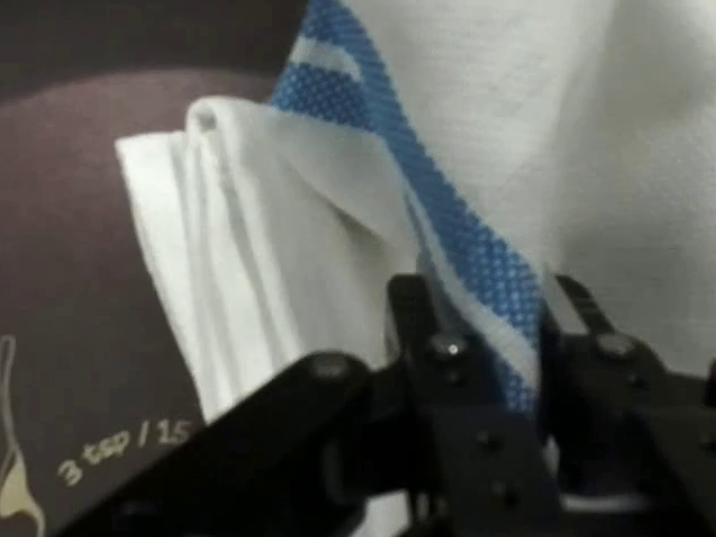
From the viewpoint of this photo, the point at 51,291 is 206 mm away.
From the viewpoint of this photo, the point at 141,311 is 204 mm away.
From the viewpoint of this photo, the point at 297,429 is 107 mm away.
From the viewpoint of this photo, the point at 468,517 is 88 mm away.
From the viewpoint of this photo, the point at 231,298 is 196 mm away.
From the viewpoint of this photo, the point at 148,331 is 203 mm away.
